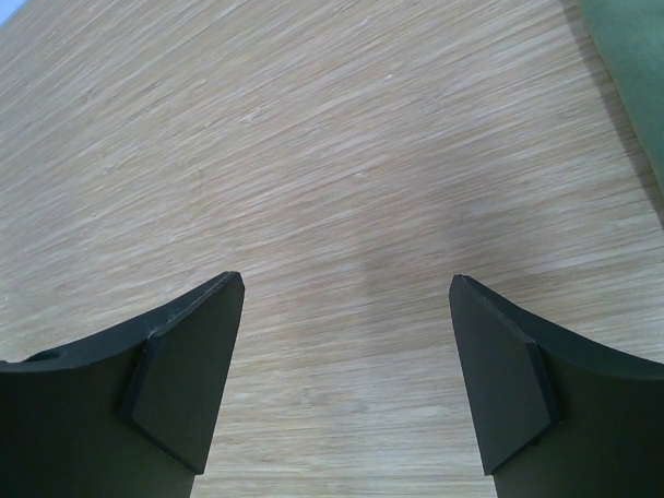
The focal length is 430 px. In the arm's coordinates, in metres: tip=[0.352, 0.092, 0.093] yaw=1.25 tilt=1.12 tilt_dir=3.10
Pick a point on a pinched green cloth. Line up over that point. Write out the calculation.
Pinched green cloth: pixel (641, 16)
Where the gripper would land: (422, 294)
Gap right in the picture ≈ 0.100 m
Gap up in the picture ≈ 0.099 m
Picture right, in the arm's axes = (cos(yaw), sin(yaw)) = (cos(1.25), sin(1.25)) = (0.315, 0.949)
Picture up, in the arm's axes = (-sin(yaw), cos(yaw)) = (-0.949, 0.315)
Move = gap right × picture right + gap up × picture up = 0.100 × (0.315, 0.949) + 0.099 × (-0.949, 0.315) = (-0.062, 0.126) m
Goal = tip + move = (0.352, 0.092) + (-0.062, 0.126) = (0.290, 0.218) m
Distance to move = √((-0.062)² + 0.126²) = 0.140 m
Lined up before the move (within 0.02 m)? 0.140 ≥ 0.02, so no
